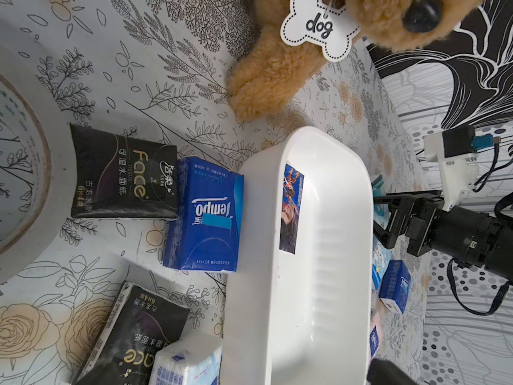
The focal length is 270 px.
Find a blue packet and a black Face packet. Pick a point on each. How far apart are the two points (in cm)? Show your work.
Blue packet: at (203, 235), depth: about 18.8 cm
Black Face packet: at (125, 169), depth: about 15.8 cm
Gap in the image plane: about 5.6 cm
Depth gap = 18.8 - 15.8 = 3.0 cm
Total distance = sqrt(gap in the image plane^2 + depth gap^2) = sqrt(5.6^2 + 3.0^2) = 6.4 cm
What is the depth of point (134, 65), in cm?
18.7
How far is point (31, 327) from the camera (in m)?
0.15
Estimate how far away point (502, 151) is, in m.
0.58
